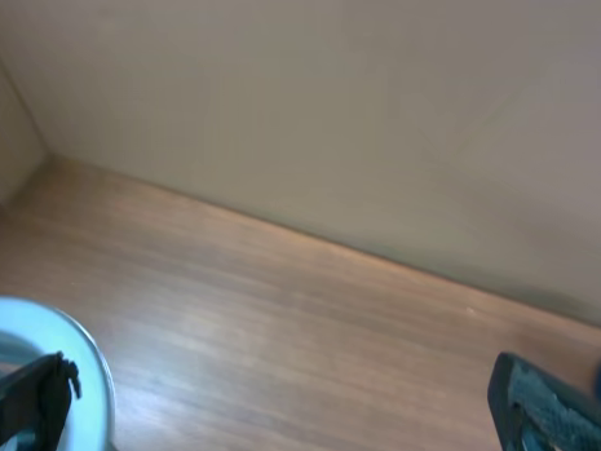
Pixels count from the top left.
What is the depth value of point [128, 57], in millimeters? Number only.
453
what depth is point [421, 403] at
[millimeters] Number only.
466
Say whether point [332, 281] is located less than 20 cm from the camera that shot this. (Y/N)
N
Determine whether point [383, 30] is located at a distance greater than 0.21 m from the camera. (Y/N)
Y
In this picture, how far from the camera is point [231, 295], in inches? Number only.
21.0
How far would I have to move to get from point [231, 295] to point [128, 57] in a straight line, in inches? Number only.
12.0
